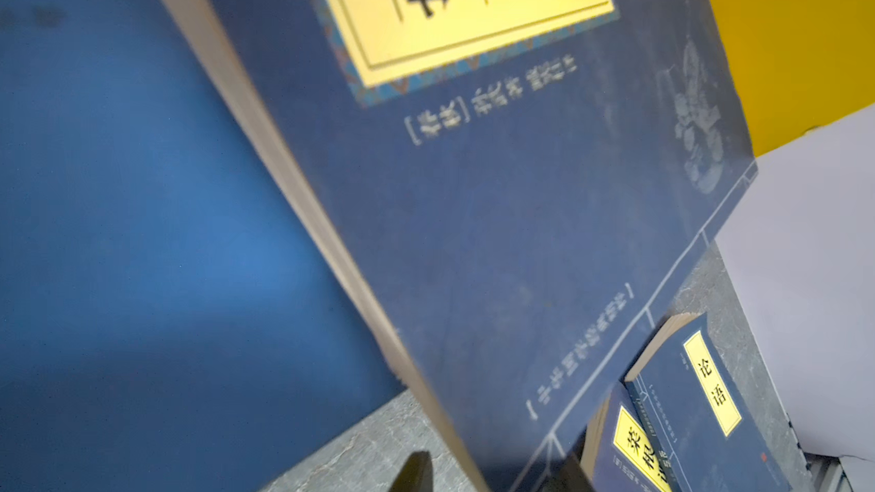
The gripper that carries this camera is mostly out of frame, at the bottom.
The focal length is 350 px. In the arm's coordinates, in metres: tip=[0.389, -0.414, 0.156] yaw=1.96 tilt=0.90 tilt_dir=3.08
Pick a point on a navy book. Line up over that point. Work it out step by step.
Navy book: at (622, 468)
Where the gripper would land: (480, 474)
Error right in the picture: about 0.182 m
Error up in the picture: about -0.029 m
Picture right, in the arm's axes = (cos(yaw), sin(yaw)) = (cos(1.96), sin(1.96)) = (-0.379, 0.925)
Picture up, in the arm's axes = (-sin(yaw), cos(yaw)) = (-0.925, -0.379)
Move = error right * picture right + error up * picture up = 0.182 * (-0.379, 0.925) + (-0.029) * (-0.925, -0.379) = (-0.042, 0.179) m
Target = tip + move = (0.389, -0.414) + (-0.042, 0.179) = (0.347, -0.235) m
Distance to move = sqrt((-0.042)^2 + 0.179^2) = 0.184 m
Already lined up (within 0.02 m)? 0.184 >= 0.02, so no
